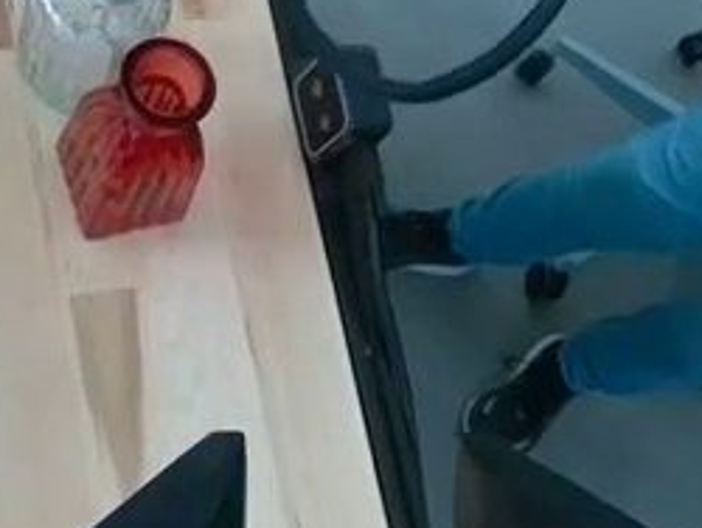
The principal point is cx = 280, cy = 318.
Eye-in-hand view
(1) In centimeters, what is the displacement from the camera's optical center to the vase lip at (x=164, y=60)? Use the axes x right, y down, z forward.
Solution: (-4.3, -9.8, 34.6)
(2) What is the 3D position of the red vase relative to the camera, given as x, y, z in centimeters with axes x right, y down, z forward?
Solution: (-5.9, -7.1, 37.1)
